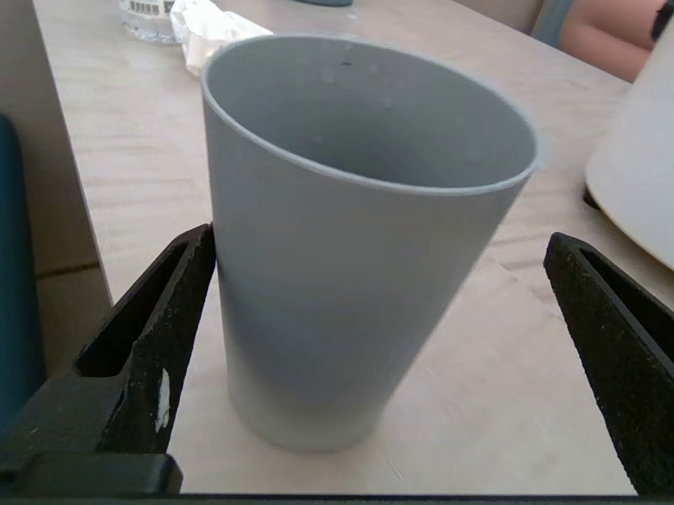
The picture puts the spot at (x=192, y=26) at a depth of thirty-eight centimetres.
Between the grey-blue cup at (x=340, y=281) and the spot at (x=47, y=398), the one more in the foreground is the spot at (x=47, y=398).
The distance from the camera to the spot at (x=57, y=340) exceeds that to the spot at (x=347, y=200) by eighty-nine centimetres.
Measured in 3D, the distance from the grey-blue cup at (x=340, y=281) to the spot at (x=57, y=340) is one hundred eight centimetres.
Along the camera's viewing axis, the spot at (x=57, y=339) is ninety-eight centimetres out.
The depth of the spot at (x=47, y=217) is one hundred seven centimetres.
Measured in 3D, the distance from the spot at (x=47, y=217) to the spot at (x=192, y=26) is eighty-nine centimetres.
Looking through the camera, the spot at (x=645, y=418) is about eight centimetres away.
